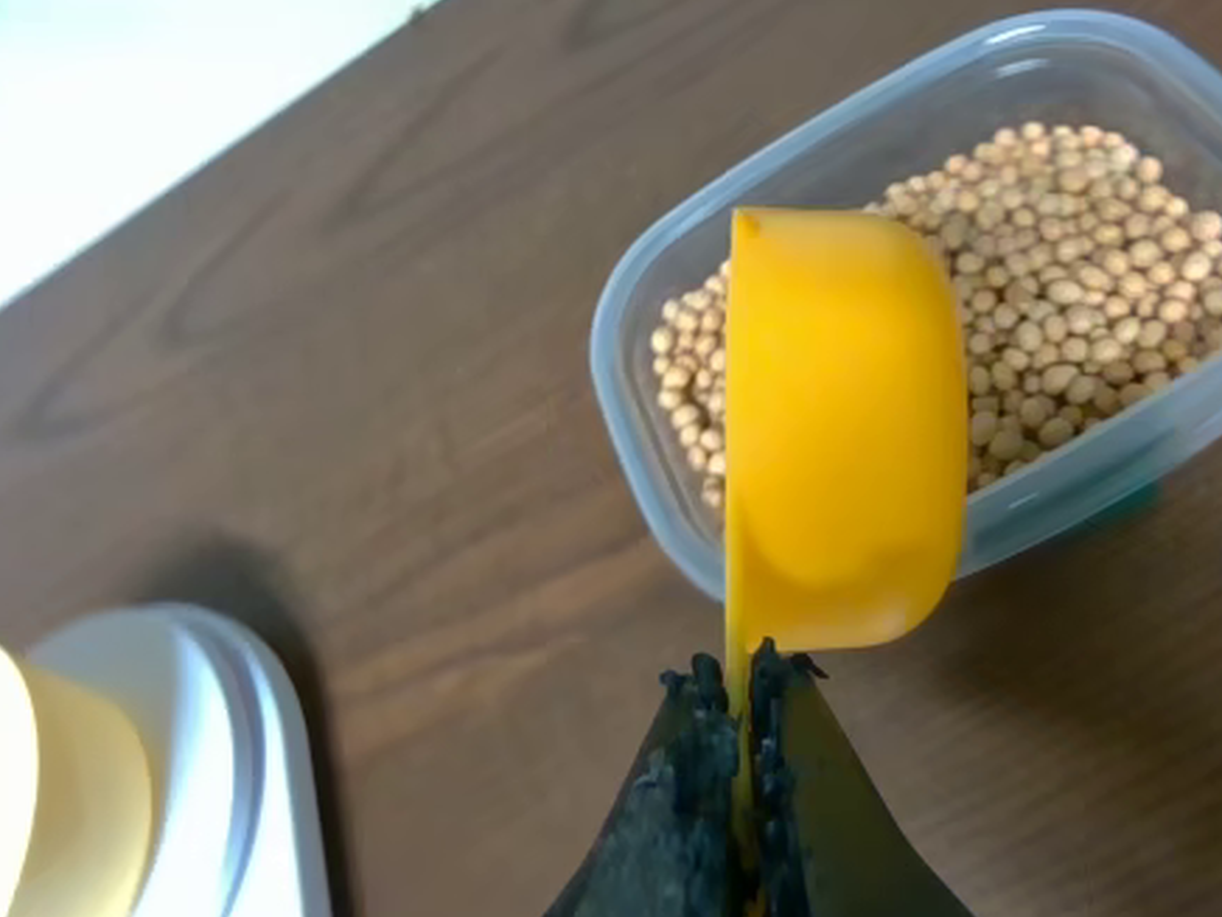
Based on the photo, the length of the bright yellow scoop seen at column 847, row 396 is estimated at 0.057 m.
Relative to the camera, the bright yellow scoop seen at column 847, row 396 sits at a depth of 0.108 m.
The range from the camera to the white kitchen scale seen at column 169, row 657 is 0.291 m.
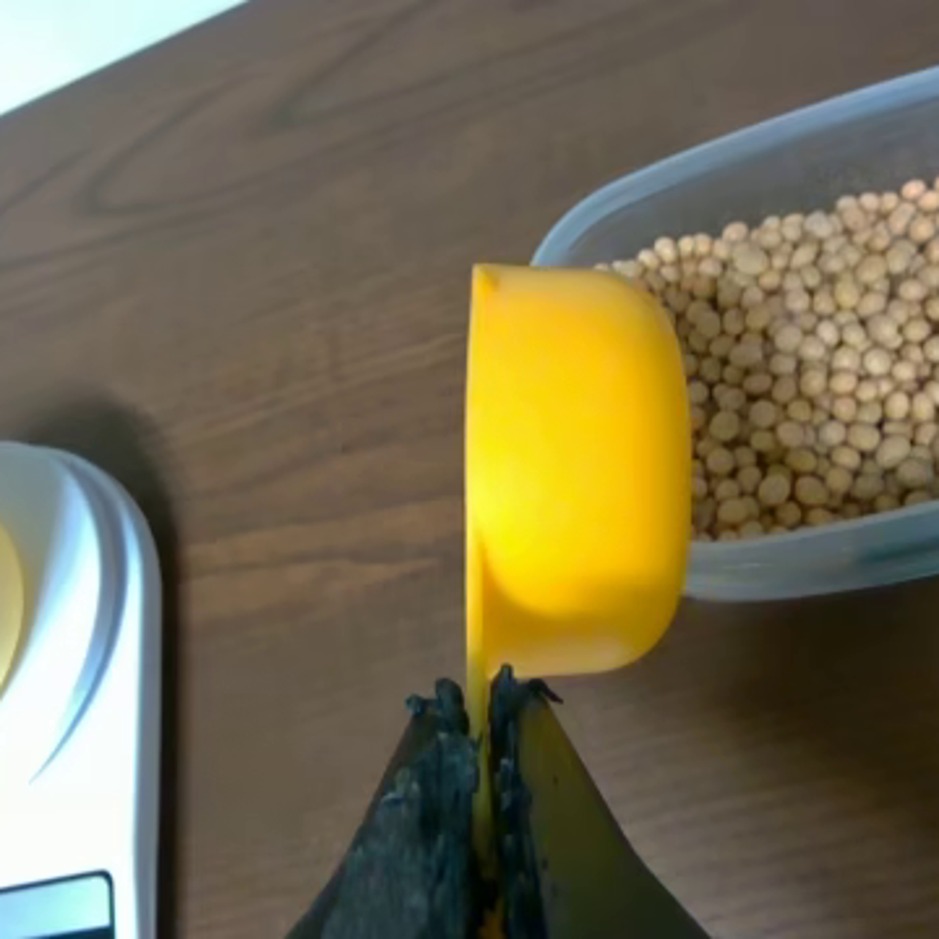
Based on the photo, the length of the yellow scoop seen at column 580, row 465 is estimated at 0.056 m.
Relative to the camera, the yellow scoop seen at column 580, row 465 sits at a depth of 0.107 m.
